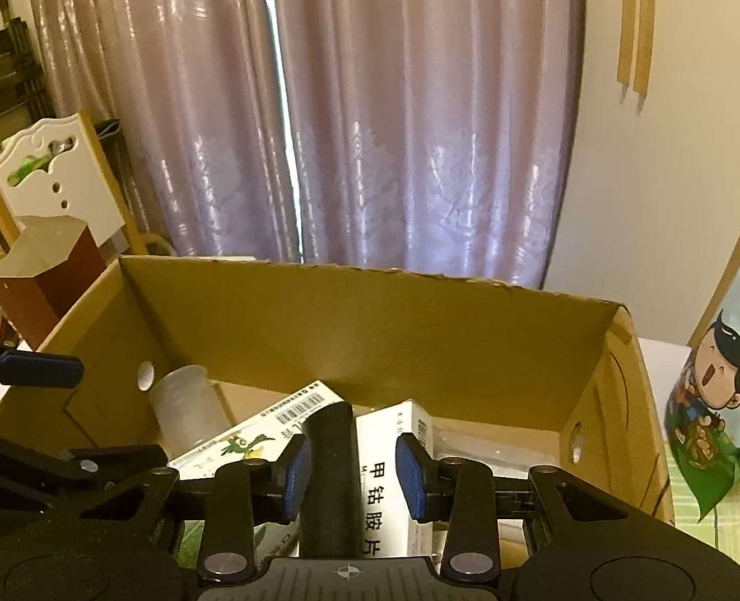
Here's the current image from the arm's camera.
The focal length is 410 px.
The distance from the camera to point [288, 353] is 0.29m.
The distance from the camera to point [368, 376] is 0.28m.
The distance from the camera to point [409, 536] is 0.17m.
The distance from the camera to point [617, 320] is 0.20m.
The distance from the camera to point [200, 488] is 0.08m.
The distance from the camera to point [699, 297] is 0.36m.
